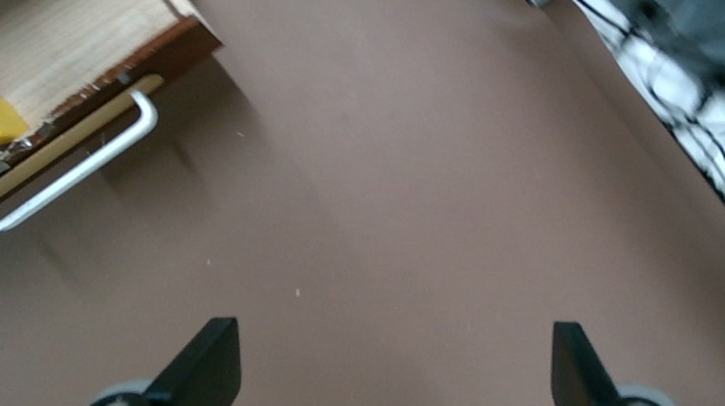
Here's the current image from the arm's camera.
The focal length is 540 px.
- Measure the sideways offset of the handle located at [76, 168] from the jaws. Measure in inches. Just the number. Count right as positive.
= -11.8
- How far must the end effector move forward until its tips are level with the handle located at [76, 168] (inches)? Just the number.
= 11.8
